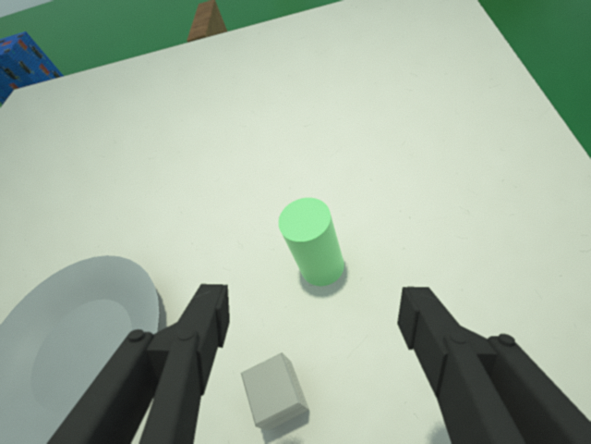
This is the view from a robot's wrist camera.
Input: How far does the camera sit from the plate @ (67, 340)?
Output: 0.313 meters.
Input: In this picture, how far from the camera is the block @ (273, 392)?
Output: 0.224 meters.
Input: Can you tell me which is farther away, the surface at (72, 189) or the cylinder @ (312, 240)?
Output: The surface at (72, 189).
Input: Can you tell how much farther the camera is from the surface at (27, 185) than from the surface at (361, 264)?
Output: 0.188 meters.
Input: Depth reading at the surface at (279, 142)?
Output: 0.402 meters.
Input: the depth at the surface at (545, 162)?
Output: 0.303 meters.
